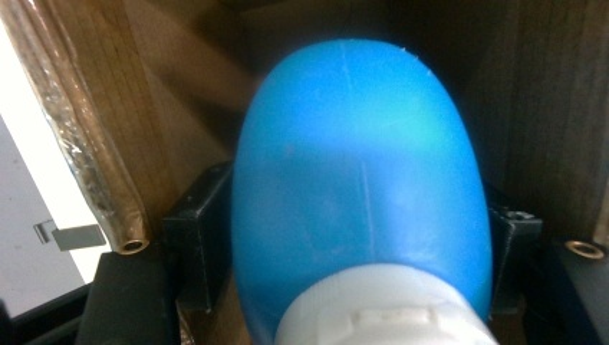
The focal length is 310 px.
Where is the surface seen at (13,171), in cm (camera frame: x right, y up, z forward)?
(-26.4, 0.1, 28.1)

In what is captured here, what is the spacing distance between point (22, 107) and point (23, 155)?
42mm

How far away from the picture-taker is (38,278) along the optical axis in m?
0.321

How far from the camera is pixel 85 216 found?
0.271m

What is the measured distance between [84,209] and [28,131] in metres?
0.074

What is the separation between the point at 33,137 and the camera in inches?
9.76

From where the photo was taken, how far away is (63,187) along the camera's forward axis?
0.262 m

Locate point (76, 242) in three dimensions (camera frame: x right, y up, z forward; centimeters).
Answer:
(-20.5, -6.2, 27.9)

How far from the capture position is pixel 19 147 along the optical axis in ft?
0.827

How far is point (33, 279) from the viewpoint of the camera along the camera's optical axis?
32.1 cm

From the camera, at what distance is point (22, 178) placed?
284mm

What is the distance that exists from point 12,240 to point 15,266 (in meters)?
0.032

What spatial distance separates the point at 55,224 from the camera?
0.296 metres

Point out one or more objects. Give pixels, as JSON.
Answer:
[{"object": "white ribbed cap", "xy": [384, 309]}, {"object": "smooth blue plastic bottle", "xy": [358, 178]}]
